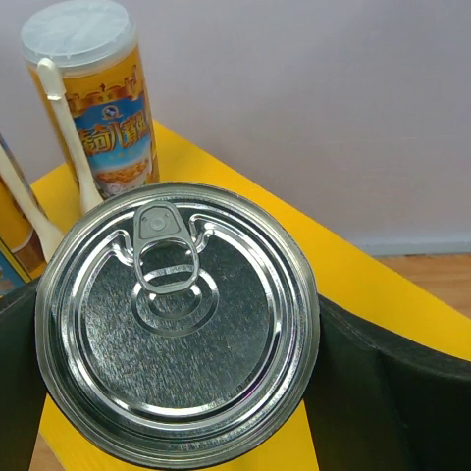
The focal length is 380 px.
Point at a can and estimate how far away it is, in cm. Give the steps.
Position in the image: (179, 308)
Edges: (36, 326), (318, 326)
Span in pixels = 318 - 36 = 282 px
Real span: about 7.9 cm
Depth = focal length * real span / span in pixels = 380 * 7.9 / 282 = 10.6 cm
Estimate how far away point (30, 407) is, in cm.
11.2
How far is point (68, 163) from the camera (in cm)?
26.5
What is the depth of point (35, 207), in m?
0.236
